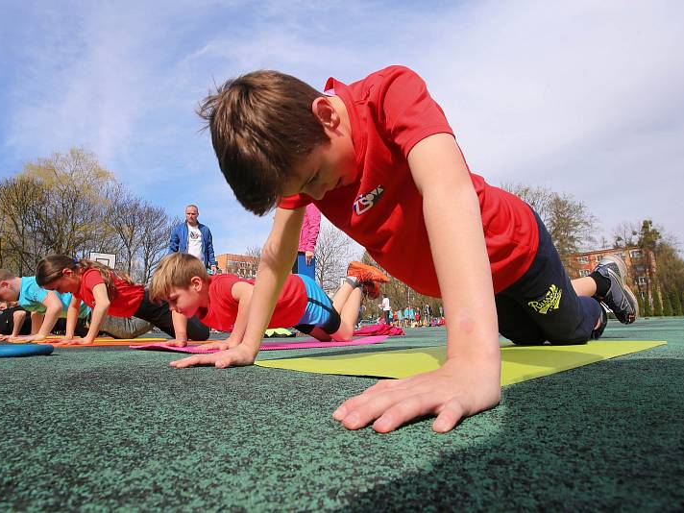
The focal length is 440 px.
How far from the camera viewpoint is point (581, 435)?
76cm

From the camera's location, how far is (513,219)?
209 centimetres

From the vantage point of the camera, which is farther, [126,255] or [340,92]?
[126,255]

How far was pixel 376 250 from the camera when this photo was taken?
1975mm

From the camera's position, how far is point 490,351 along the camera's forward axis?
3.14 ft

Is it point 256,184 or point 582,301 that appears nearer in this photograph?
point 256,184

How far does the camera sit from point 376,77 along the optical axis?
5.13 ft

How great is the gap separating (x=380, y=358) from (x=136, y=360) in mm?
1472

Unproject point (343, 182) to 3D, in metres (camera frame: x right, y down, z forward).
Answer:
(0.00, -0.28, 1.63)

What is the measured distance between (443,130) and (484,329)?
1.86 ft

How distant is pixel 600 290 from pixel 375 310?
112 ft

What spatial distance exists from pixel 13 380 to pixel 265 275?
42.0 inches

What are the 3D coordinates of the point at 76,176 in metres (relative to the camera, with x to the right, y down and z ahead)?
(-12.88, -3.89, 20.84)

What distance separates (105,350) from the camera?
158 inches

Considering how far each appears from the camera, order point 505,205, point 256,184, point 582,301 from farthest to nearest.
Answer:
point 582,301 > point 505,205 > point 256,184

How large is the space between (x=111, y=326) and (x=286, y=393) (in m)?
7.92

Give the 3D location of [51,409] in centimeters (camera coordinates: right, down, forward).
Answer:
(-71, 37, 105)

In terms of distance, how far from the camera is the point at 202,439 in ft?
2.59

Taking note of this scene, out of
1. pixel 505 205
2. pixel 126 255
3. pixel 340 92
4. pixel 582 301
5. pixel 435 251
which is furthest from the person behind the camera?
pixel 126 255

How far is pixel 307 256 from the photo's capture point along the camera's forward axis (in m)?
6.44

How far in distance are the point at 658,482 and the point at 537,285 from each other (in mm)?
1878

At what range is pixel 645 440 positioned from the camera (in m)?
0.71

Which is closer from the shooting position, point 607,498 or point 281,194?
point 607,498
